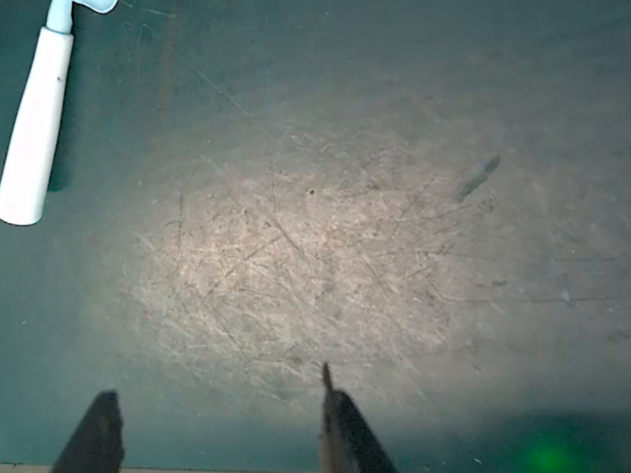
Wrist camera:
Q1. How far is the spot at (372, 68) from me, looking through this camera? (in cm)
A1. 25.8 centimeters

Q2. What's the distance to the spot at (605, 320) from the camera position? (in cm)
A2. 28.5 centimeters

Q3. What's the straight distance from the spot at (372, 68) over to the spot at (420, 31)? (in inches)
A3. 1.0 inches

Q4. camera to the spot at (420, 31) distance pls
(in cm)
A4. 24.9 centimeters

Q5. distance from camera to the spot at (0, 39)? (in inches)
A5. 11.2 inches

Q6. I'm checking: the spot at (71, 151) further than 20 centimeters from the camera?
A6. yes

